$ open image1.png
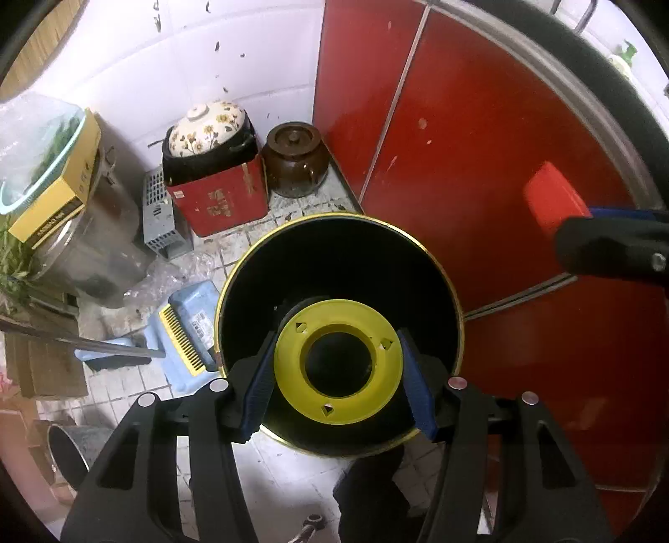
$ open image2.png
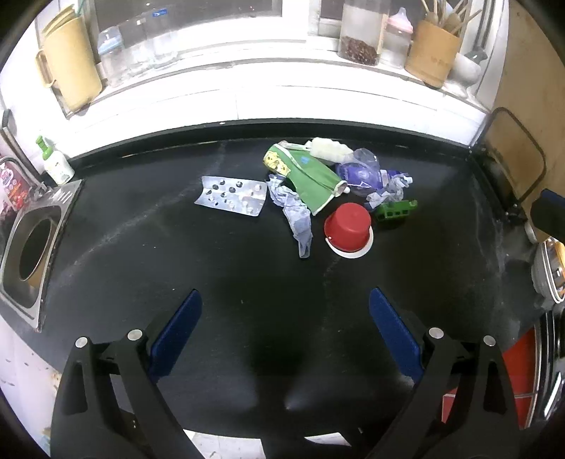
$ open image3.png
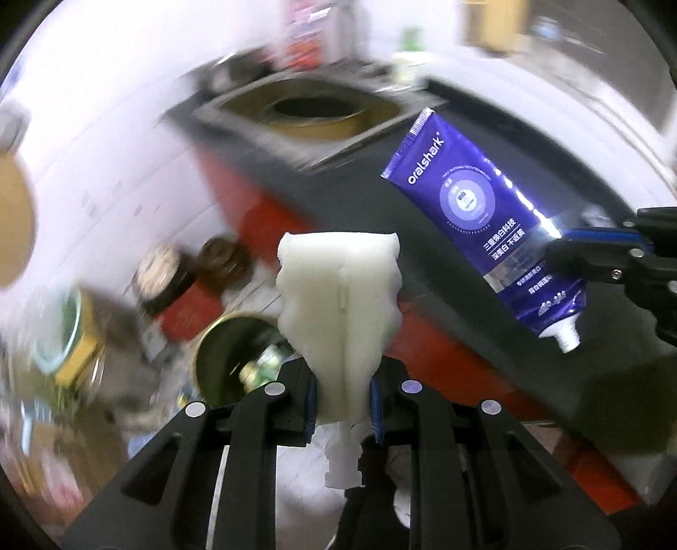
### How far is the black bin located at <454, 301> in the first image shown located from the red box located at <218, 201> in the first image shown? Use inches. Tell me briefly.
Roughly 24.9 inches in a straight line.

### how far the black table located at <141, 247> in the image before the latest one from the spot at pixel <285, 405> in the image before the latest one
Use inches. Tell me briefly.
About 12.1 inches apart.

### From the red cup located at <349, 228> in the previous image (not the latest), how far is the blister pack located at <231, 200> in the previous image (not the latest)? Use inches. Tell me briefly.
Roughly 7.2 inches in a straight line.

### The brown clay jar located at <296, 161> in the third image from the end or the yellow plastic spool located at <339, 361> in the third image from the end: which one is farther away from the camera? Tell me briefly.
the brown clay jar

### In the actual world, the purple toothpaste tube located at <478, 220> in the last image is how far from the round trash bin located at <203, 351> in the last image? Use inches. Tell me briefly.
Around 21.8 inches.

